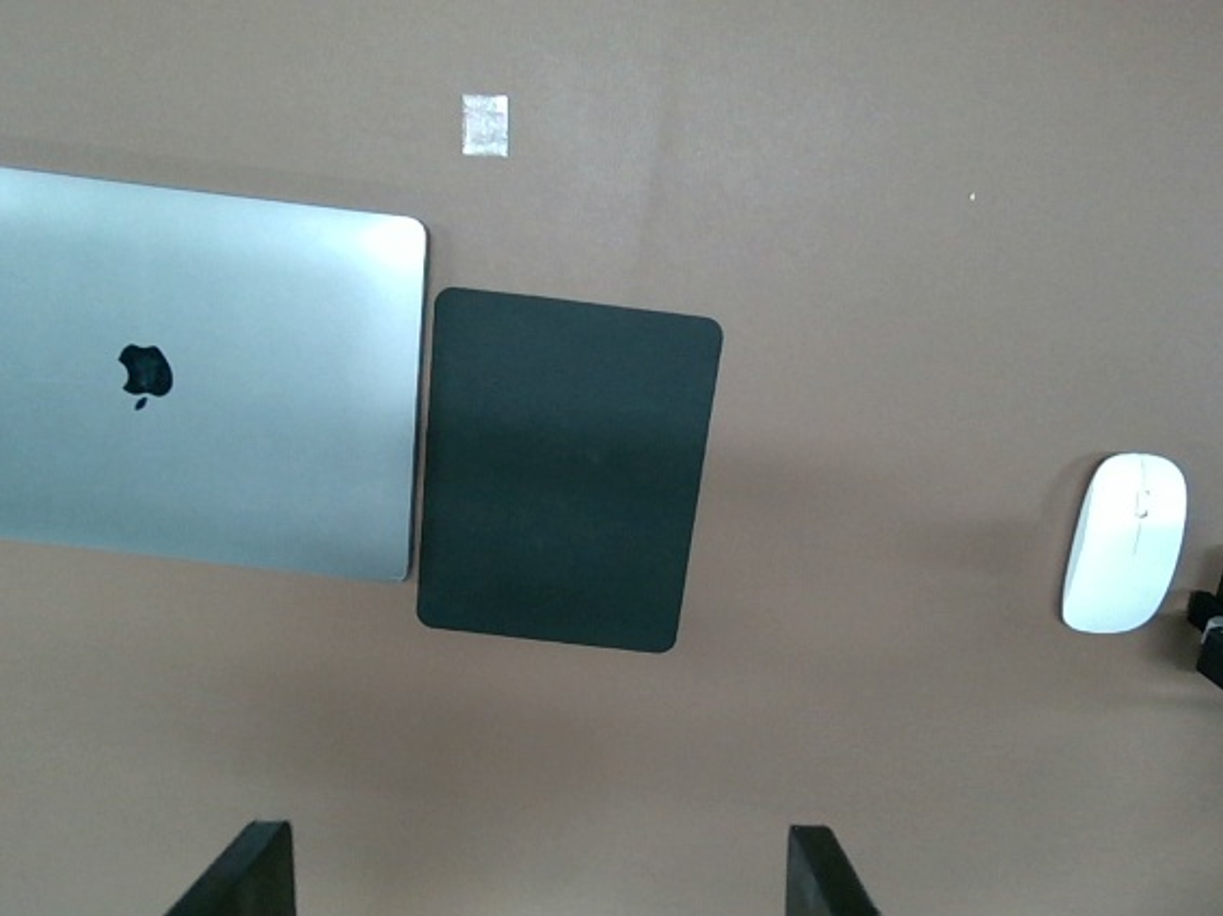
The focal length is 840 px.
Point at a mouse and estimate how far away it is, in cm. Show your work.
Position in the image: (1129, 541)
Opposite edges: (1105, 632), (1149, 454)
Apparent size = sqrt((1149 - 1105)^2 + (632 - 454)^2) = 183 px
Real size ≈ 11.0 cm
Depth = focal length * real size / apparent size = 840 * 11.0 / 183 = 50.5 cm
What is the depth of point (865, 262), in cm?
45.8
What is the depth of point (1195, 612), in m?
0.51
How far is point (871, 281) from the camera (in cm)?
46.1
